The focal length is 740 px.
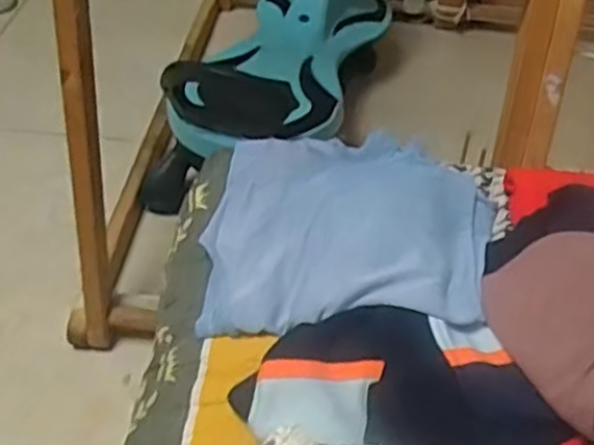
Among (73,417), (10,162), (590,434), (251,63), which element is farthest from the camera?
(10,162)

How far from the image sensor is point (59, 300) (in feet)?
4.46

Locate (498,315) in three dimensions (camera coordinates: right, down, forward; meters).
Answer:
(0.163, 0.075, 0.595)

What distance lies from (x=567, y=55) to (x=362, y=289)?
0.42 m

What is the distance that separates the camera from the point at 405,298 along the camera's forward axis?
0.63 meters

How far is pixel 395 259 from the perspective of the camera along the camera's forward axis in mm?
651

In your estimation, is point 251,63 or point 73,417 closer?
point 73,417

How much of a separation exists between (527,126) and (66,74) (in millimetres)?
572

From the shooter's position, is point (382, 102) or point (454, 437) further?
point (382, 102)

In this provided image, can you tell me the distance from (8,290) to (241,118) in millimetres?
533

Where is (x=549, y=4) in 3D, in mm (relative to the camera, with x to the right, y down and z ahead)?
(288, -248, 832)

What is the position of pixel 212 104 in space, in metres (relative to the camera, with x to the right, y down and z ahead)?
(-0.139, -0.195, 1.239)

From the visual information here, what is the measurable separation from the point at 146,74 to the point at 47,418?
0.85 metres

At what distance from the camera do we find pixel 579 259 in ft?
2.00

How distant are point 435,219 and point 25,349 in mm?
721

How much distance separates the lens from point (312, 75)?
1354 millimetres

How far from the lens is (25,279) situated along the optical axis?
137.6 centimetres

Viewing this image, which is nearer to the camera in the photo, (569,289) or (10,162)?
(569,289)

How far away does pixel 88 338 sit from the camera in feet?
3.68

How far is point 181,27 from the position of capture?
1712mm

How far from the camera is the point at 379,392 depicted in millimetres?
572

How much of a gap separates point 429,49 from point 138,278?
106.7 centimetres

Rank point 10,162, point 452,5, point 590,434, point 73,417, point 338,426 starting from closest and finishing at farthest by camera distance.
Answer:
point 590,434 < point 338,426 < point 73,417 < point 10,162 < point 452,5
